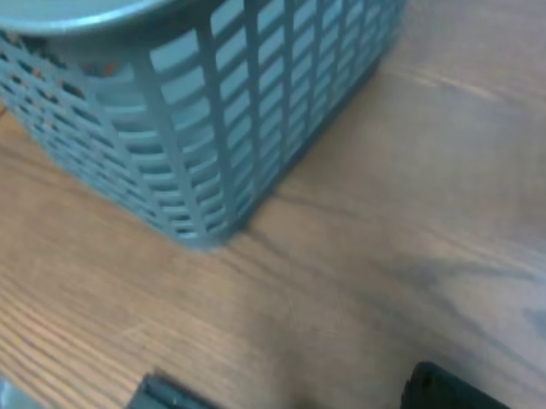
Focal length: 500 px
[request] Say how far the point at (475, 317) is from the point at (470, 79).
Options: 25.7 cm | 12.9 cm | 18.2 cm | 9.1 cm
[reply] 25.7 cm
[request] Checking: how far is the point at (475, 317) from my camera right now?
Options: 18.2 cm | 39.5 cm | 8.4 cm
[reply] 39.5 cm
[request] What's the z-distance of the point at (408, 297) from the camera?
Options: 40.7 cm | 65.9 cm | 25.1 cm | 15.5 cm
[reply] 40.7 cm
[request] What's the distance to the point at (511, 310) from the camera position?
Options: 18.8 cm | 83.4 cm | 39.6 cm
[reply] 39.6 cm
